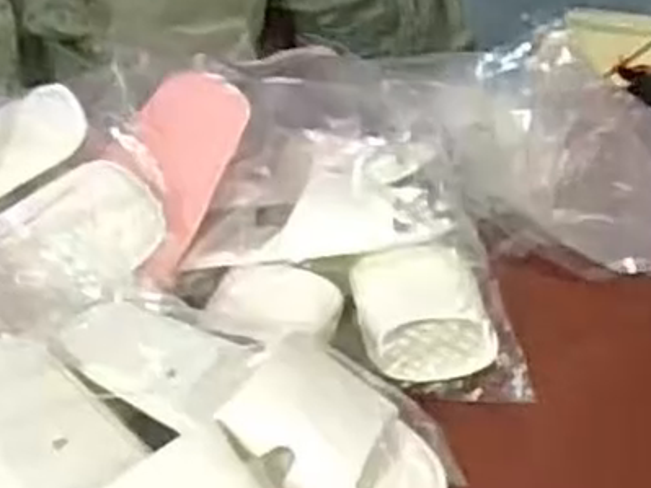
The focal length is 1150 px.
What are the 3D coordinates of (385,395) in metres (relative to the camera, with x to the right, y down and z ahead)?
(0.040, 0.098, 0.754)

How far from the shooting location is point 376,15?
239.3 cm

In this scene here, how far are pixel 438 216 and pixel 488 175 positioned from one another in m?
0.066

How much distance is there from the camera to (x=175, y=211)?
0.902 meters

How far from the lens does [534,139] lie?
878mm

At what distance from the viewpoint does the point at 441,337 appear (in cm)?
84.2

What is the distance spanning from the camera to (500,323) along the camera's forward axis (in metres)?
0.860

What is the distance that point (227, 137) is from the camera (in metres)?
0.955

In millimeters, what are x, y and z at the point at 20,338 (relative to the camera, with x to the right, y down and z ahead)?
(-200, 61, 764)

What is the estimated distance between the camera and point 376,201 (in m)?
0.872

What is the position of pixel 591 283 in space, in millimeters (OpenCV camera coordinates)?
(206, 30, 890)

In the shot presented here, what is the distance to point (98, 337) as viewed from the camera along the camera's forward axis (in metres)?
0.785

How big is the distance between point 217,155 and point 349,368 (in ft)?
0.865

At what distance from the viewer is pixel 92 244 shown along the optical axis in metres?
0.838
